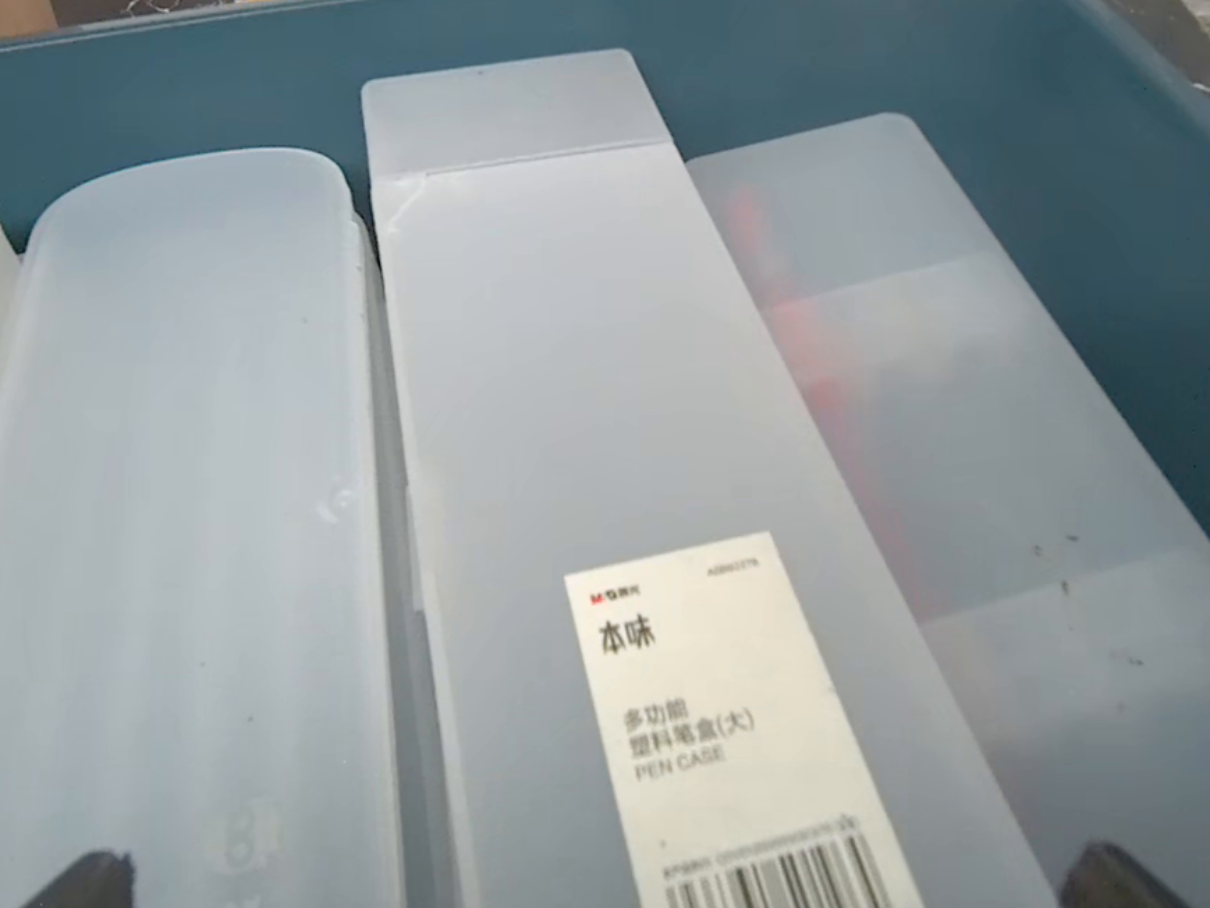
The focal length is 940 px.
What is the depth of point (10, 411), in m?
0.18
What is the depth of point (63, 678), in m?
0.15
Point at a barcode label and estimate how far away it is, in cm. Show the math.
Pixel: (774, 886)
Edges: (616, 804), (851, 733)
Apparent size = √((851 − 616)² + (804 − 733)²) = 245 px
Physical size ≈ 3.2 cm
Depth = focal length × physical size ÷ apparent size = 940 × 3.2 ÷ 245 = 12.3 cm
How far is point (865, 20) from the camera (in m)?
0.25
